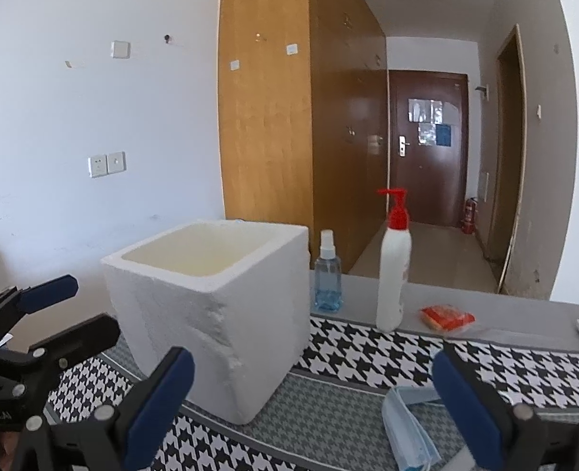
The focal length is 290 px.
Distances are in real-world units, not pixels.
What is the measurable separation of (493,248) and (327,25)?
2.366 meters

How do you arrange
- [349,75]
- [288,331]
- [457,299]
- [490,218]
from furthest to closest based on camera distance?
[490,218], [349,75], [457,299], [288,331]

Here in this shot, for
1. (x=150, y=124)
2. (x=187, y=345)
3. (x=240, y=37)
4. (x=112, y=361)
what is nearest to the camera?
(x=187, y=345)

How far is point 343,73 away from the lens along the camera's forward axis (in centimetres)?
173.9

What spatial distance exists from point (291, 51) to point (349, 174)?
102.2 centimetres

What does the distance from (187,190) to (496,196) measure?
252.2 cm

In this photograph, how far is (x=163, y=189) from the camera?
133.8cm

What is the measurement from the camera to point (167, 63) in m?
1.202

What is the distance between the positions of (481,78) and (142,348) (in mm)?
3964

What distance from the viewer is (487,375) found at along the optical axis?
0.268 m

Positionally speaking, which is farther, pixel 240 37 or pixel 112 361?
pixel 240 37

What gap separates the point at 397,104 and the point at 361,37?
1.478 m

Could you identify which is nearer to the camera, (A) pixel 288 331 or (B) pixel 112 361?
(A) pixel 288 331

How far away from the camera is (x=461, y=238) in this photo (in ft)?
9.865

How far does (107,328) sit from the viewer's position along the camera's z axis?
0.125 metres

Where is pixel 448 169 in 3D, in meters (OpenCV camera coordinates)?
(1.993, -0.882, 3.275)

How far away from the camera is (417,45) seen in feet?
9.702

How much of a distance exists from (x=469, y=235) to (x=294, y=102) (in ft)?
9.182

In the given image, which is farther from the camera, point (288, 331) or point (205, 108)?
point (205, 108)

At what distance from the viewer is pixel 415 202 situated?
358.7 cm

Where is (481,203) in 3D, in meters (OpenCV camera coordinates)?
(2.195, -0.427, 2.849)

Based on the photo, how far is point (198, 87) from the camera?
56.13 inches

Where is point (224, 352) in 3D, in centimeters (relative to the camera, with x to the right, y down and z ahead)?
(-5.3, 9.2, 21.6)
